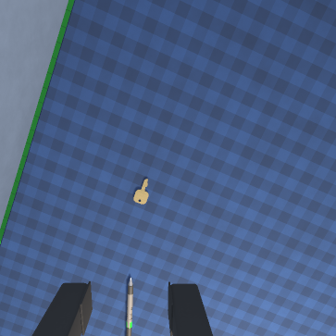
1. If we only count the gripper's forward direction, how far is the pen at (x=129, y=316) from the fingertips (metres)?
That'd be 0.265 metres.
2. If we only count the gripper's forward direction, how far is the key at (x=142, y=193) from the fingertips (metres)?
That'd be 0.276 metres.
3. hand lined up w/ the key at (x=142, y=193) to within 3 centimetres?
yes
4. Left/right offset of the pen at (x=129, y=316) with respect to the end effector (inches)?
Close to 0.9 inches left.
